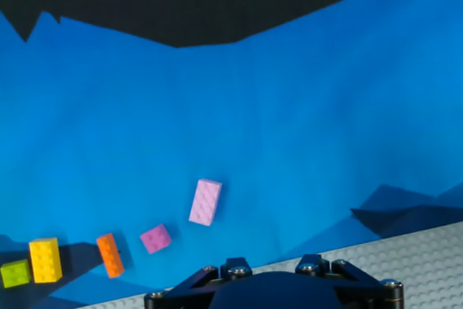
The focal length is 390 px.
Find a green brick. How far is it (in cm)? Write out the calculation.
Position in the image: (15, 269)
Endpoints: (13, 261), (18, 285)
Apparent size = sqrt((18 - 13)^2 + (285 - 261)^2) = 25 px
Actual size ≈ 1.8 cm
Distance = focal length * actual size / apparent size = 390 * 1.8 / 25 = 28.1 cm
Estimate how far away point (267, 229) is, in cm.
30.1
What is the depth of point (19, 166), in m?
0.296
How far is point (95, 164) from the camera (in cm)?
29.6
